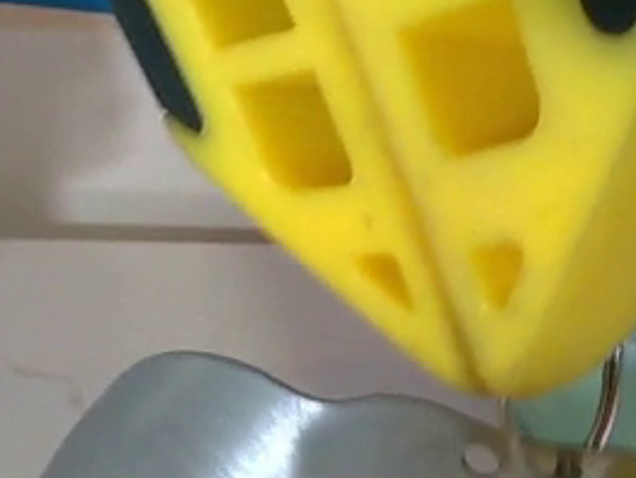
Q1. what depth is the surface at (253, 357) at
A rough figure will do.
A1. Looks like 50 cm.

Q2. In this photo, does the surface at (129, 270) lie less than 25 cm from the point the shot was taken from? (Y/N)
A2. N

Q3. What's the z-distance of the surface at (338, 61) from the camera? A rough figure will do.
A3. 7 cm from the camera.

Q4. Where along the depth axis is the surface at (188, 134), counting from the camera? A rough figure will do.
A4. Approximately 9 cm.

